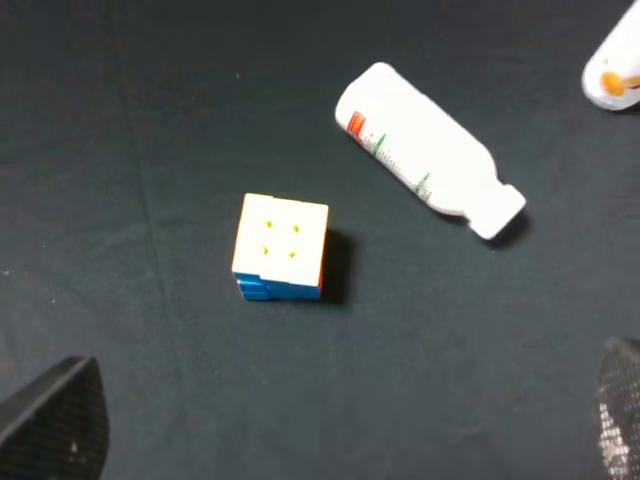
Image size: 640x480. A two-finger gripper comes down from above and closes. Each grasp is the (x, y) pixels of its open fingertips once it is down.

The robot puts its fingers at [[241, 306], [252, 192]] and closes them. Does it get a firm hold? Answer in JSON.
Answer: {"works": true}

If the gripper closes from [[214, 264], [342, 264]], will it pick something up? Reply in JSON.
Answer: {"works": true}

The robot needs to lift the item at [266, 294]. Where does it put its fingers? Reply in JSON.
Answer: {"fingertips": [[225, 245], [337, 260]]}

